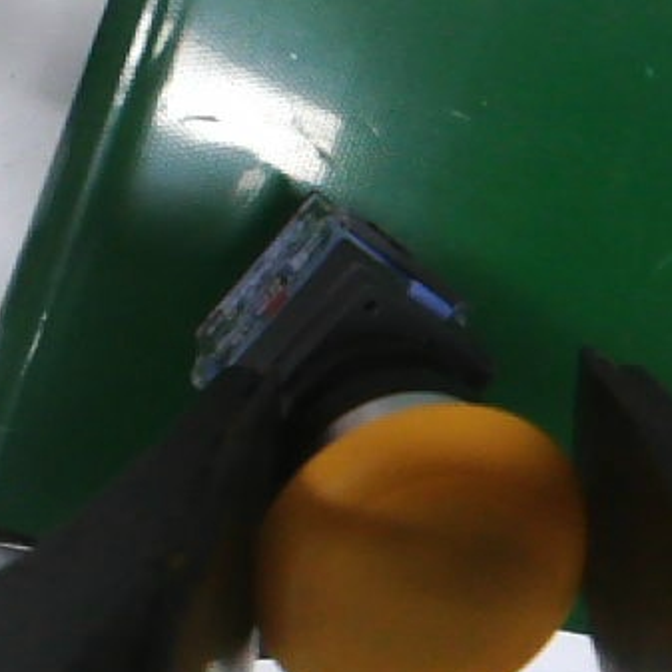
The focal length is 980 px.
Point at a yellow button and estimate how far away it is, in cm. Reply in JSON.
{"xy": [425, 543], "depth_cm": 10.9}
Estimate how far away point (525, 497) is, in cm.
11.2
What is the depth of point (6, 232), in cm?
23.1
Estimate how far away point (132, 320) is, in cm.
17.5
